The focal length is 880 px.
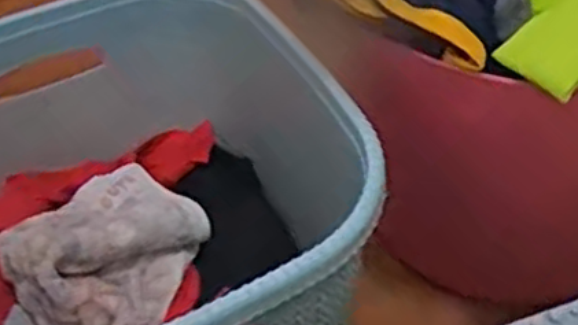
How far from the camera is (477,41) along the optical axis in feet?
2.538

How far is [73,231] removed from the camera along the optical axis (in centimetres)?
79.2

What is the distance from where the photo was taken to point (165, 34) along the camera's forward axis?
35.22 inches

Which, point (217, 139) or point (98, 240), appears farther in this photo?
point (217, 139)

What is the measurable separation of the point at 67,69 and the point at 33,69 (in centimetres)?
3.8

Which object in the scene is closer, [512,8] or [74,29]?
[512,8]

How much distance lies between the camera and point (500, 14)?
764mm

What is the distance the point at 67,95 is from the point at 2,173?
0.101 meters

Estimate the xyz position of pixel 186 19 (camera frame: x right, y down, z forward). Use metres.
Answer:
(-0.104, -0.144, 0.886)

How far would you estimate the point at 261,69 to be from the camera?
940mm

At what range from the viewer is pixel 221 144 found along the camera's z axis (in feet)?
3.198

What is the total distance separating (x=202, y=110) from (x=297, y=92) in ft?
0.346

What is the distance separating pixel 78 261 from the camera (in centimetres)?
79.4

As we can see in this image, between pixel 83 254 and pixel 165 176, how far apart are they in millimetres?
190

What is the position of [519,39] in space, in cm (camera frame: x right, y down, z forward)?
(19.5, -10.5, 74.1)

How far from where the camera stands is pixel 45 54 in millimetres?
864

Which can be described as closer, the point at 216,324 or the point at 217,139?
the point at 216,324

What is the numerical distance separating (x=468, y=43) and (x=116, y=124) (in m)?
0.388

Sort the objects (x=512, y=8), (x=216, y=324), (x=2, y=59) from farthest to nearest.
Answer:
(x=2, y=59)
(x=512, y=8)
(x=216, y=324)

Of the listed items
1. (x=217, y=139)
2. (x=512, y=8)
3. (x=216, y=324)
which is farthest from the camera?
(x=217, y=139)

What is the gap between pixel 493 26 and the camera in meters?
0.767

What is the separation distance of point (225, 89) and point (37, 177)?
0.216 metres

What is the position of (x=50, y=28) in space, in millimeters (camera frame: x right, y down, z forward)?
(-229, -129, 850)
